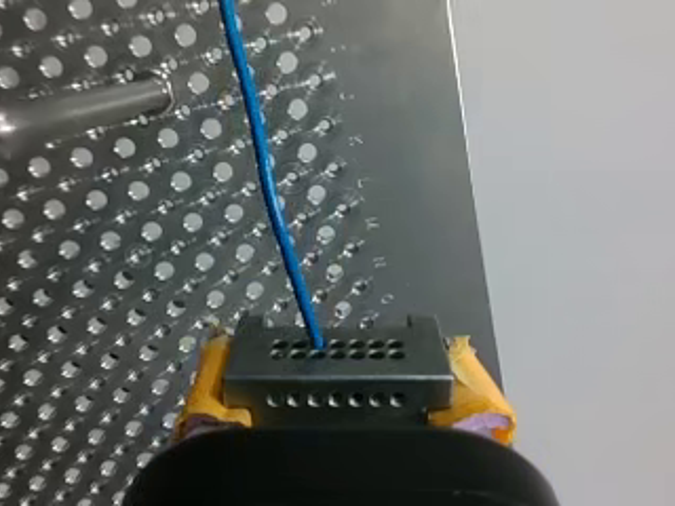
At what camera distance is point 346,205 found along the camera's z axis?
30.1 centimetres

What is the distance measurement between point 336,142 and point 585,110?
0.381ft

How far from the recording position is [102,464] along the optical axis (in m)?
0.335

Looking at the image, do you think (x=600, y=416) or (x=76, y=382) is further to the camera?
(x=600, y=416)

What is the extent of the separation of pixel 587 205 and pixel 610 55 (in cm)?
6.9

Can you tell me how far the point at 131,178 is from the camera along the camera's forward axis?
11.51 inches

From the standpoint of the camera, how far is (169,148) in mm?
289

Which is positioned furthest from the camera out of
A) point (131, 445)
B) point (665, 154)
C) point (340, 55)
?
point (131, 445)

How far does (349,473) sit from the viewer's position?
0.270 ft

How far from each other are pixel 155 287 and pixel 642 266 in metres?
0.243

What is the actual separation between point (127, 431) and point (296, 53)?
0.685 feet

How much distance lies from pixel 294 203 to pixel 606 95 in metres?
0.152

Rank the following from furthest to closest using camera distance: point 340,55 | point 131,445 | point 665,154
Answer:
1. point 131,445
2. point 665,154
3. point 340,55

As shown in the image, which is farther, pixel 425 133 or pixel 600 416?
pixel 600 416

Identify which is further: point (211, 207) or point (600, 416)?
point (600, 416)

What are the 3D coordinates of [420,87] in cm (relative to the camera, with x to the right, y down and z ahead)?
(3.7, -7.4, 28.6)

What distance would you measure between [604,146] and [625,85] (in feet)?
0.093

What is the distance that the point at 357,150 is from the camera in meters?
0.293

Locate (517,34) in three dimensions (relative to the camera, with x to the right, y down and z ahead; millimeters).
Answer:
(80, -97, 287)

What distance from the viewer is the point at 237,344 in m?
0.131

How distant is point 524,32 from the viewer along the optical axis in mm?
287

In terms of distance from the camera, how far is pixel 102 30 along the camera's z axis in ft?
0.898

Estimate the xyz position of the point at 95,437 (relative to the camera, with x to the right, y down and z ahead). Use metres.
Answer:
(-0.128, 0.098, 0.332)
